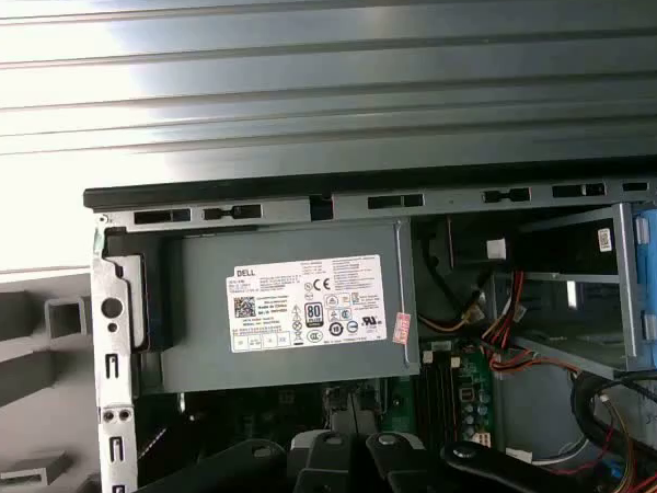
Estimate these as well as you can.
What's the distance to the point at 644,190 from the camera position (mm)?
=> 218
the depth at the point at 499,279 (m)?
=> 0.364
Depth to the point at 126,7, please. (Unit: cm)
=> 37.8
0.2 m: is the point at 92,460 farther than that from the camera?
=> Yes.
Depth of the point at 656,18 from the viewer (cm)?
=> 39.8
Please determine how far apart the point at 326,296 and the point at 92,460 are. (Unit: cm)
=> 28.5
